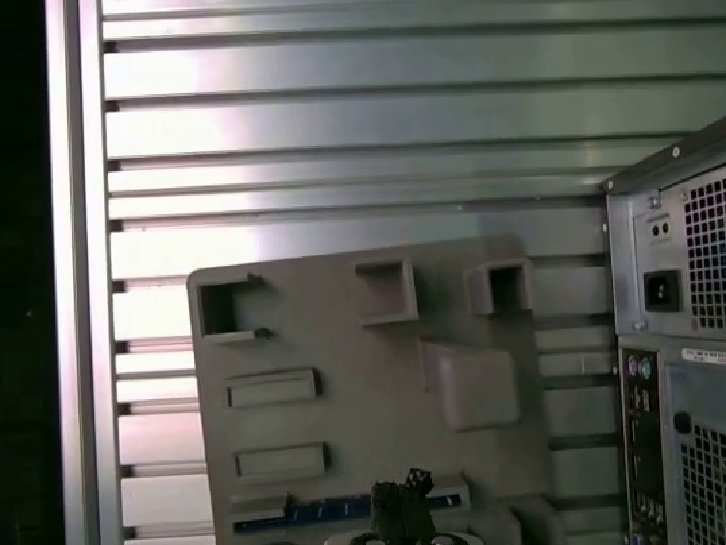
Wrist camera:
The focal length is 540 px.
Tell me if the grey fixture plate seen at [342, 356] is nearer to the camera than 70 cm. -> yep
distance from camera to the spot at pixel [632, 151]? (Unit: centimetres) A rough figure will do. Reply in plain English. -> Measured from the camera, the spot at pixel [632, 151] is 36 cm away.
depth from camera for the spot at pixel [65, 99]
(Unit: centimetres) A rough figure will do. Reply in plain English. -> The estimated depth of the spot at pixel [65, 99] from the camera is 35 cm.
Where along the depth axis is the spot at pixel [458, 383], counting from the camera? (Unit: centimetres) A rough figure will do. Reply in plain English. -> In camera coordinates, the spot at pixel [458, 383] has a depth of 20 cm.
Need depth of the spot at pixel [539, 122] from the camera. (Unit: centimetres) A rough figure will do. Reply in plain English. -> The estimated depth of the spot at pixel [539, 122] from the camera is 36 cm.
